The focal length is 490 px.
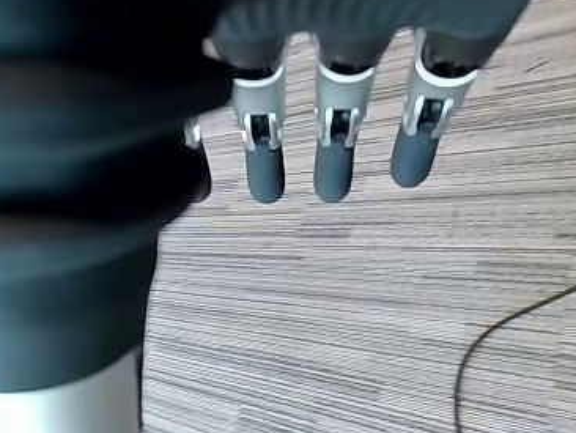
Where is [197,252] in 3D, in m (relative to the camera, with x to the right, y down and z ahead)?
(-0.190, 0.074, 1.028)

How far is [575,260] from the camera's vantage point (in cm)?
65.4

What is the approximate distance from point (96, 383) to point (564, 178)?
759 millimetres

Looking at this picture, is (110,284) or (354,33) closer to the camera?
(110,284)

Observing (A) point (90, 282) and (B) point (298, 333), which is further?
(B) point (298, 333)

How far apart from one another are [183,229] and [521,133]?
66.0cm

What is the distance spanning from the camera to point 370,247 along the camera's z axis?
815 mm

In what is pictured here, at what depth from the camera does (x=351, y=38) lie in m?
0.094

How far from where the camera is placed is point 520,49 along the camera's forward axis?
850mm

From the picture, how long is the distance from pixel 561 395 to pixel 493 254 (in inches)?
7.92

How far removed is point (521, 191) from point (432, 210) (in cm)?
11.9

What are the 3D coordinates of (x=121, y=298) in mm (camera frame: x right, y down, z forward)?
(-21, 10, 59)

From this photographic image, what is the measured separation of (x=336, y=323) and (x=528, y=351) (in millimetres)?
266

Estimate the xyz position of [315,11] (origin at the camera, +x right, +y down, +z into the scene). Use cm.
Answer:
(0.4, -3.0, 8.2)

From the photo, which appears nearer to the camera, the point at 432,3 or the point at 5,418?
the point at 5,418

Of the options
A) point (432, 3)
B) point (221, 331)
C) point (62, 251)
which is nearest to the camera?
point (62, 251)

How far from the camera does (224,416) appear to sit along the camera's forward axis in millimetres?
796

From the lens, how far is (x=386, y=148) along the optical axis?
2.951ft

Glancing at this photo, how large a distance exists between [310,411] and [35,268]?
74.0cm

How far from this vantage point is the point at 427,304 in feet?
2.368

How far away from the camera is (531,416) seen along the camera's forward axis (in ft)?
1.936

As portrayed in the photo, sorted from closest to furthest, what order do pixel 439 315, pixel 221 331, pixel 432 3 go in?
pixel 432 3 < pixel 439 315 < pixel 221 331

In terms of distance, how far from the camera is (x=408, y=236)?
0.791 m
